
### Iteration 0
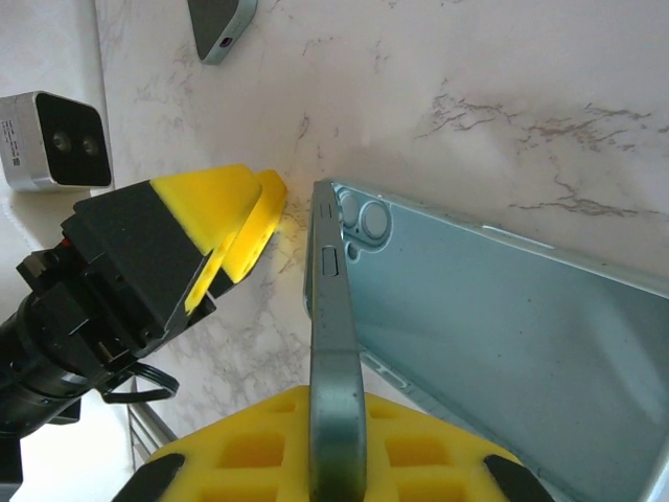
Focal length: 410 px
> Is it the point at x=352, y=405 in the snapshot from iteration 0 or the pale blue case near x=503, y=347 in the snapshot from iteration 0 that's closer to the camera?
The point at x=352, y=405 in the snapshot from iteration 0.
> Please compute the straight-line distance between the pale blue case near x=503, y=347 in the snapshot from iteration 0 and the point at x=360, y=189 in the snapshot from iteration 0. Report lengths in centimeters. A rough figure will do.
8 centimeters.

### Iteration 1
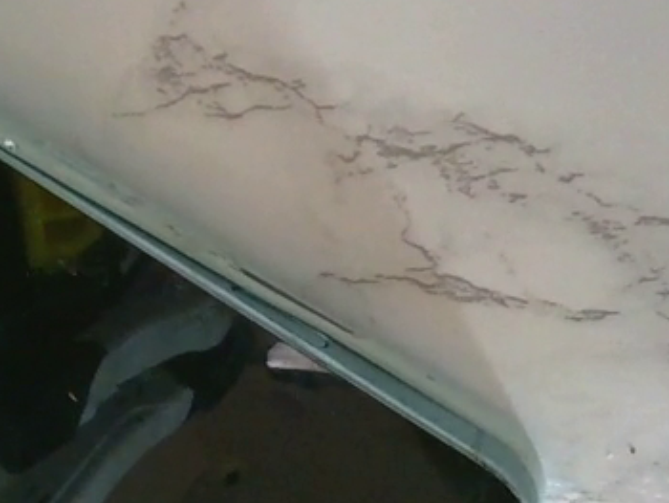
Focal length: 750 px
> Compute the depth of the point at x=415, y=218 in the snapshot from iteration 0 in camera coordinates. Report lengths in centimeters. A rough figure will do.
16 centimeters.
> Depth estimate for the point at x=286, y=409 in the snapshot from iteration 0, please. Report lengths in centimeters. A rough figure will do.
8 centimeters.
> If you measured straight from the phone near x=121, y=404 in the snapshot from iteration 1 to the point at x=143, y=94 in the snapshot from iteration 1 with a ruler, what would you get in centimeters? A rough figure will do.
6 centimeters.
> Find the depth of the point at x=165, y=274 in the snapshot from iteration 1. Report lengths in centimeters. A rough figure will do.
13 centimeters.
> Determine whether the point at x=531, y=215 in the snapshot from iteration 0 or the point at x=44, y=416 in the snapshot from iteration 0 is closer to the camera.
The point at x=531, y=215 in the snapshot from iteration 0.
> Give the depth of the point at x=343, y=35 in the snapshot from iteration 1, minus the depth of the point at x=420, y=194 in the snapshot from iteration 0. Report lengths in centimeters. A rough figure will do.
-4 centimeters.
